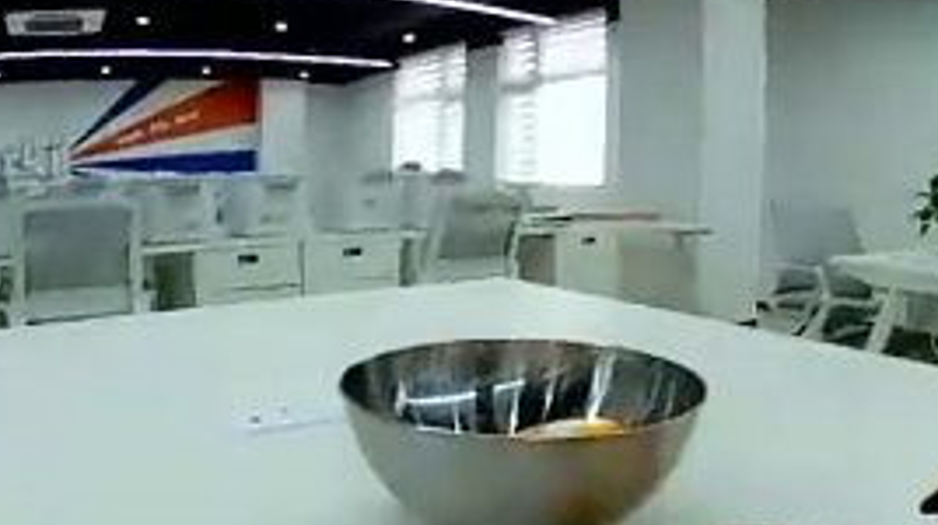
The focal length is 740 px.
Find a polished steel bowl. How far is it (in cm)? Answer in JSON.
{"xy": [505, 442], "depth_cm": 30.9}
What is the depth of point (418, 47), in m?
6.443
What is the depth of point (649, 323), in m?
1.053
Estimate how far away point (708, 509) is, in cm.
44.4
